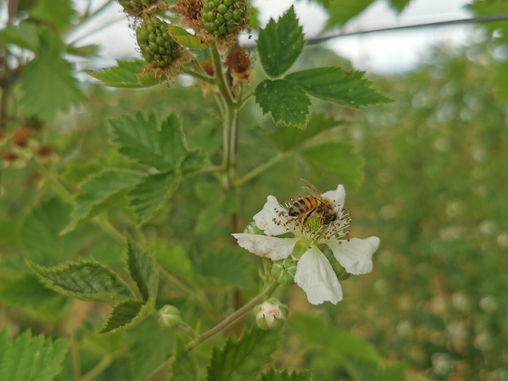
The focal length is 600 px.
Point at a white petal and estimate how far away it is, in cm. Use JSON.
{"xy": [267, 245], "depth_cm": 16.5}
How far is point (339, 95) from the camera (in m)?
0.174
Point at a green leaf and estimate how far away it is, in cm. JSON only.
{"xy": [338, 86], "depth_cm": 17.6}
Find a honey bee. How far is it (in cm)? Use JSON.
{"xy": [313, 205], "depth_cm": 18.1}
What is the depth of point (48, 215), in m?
0.262
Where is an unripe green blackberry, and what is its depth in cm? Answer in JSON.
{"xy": [224, 9], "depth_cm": 15.5}
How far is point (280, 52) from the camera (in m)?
0.178
